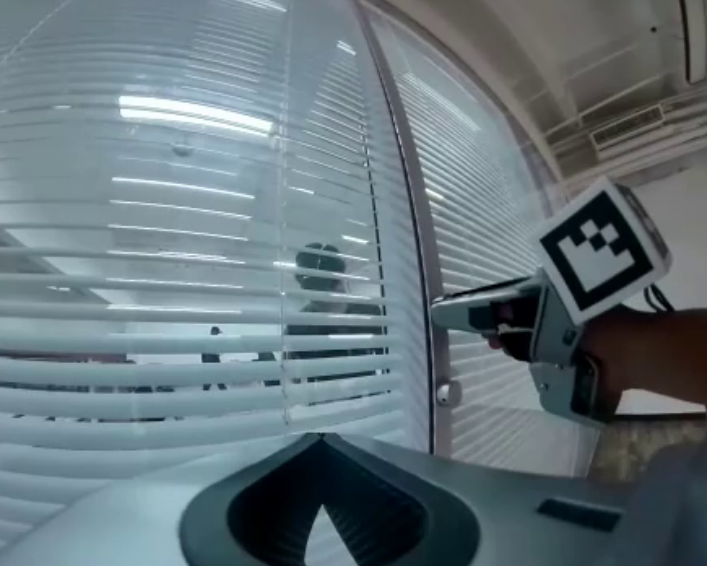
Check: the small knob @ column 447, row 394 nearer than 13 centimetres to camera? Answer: nope
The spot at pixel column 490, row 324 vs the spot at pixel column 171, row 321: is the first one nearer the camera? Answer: nope
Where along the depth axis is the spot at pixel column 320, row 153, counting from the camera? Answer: 25 centimetres
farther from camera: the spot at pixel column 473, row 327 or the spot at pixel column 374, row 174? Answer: the spot at pixel column 374, row 174
